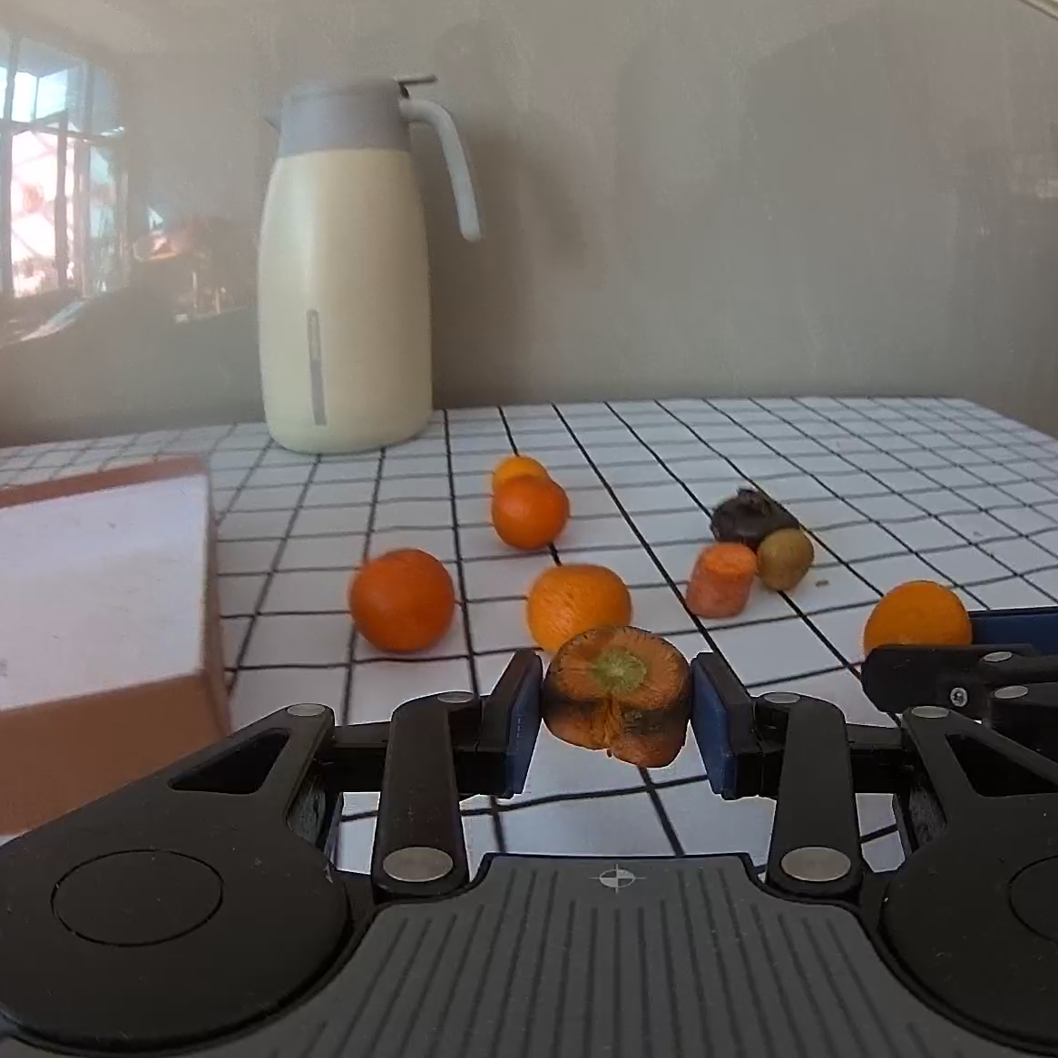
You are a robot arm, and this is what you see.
- Where along the depth axis is the orange at (403, 597), counting from the camera, in inches?
- 9.5 inches
- Find the true width of the orange at (403, 597). Report lengths in inches.
- 1.6 inches
- The grey lid at (353, 113) is how far from the camera, in inches?
- 15.1 inches
